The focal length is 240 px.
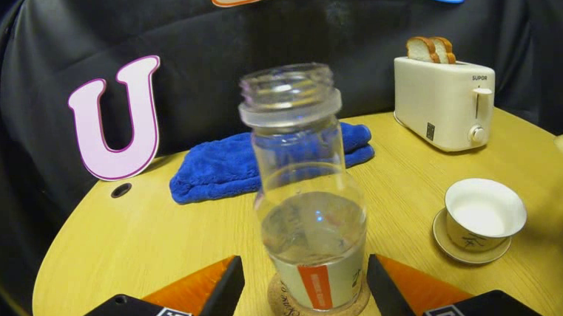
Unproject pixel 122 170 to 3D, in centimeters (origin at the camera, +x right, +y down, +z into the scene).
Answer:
(-38.2, 3.3, 47.3)

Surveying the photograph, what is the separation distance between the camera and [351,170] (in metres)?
0.34

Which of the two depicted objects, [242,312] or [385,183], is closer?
[242,312]

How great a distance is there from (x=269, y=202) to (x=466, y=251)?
0.19 meters

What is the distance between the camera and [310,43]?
43.4 centimetres

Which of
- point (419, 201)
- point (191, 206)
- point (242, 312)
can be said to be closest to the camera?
point (242, 312)

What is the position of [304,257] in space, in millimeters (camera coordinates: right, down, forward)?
(9, 51, 98)

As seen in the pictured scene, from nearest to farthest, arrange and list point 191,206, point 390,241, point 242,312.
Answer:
point 242,312
point 390,241
point 191,206

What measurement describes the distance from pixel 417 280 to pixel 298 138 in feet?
0.34

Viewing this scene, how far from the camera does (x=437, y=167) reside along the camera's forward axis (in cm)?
29.8

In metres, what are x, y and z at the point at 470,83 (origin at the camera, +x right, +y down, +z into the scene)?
(0.273, -0.127, 0.250)

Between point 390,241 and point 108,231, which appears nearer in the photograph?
point 390,241

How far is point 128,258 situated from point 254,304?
19.6 cm

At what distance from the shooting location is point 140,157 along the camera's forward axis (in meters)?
0.47

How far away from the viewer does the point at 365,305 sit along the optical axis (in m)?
0.14

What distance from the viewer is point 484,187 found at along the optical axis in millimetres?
167

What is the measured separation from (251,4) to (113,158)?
0.48 m

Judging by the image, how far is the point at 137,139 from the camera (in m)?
0.46

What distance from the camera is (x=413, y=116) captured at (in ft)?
1.26

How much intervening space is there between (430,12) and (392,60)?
0.19 metres

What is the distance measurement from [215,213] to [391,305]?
26.8 cm

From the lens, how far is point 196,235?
10.81 inches

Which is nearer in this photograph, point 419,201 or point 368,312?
point 368,312
